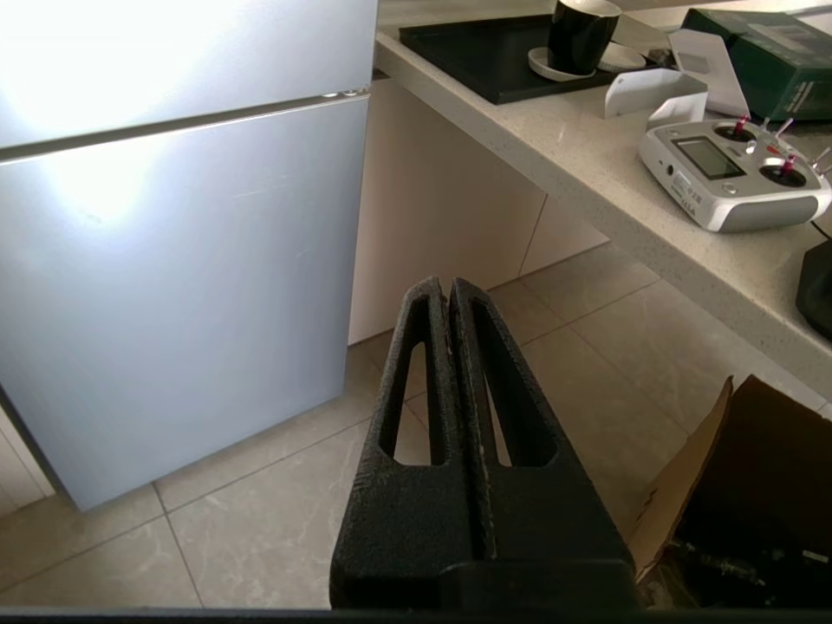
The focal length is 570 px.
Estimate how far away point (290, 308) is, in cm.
107.0
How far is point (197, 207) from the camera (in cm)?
81.7
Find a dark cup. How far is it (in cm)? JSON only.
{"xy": [591, 27], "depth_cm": 77.6}
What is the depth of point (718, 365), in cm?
163.2
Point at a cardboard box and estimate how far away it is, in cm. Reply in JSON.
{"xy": [810, 79], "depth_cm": 75.2}
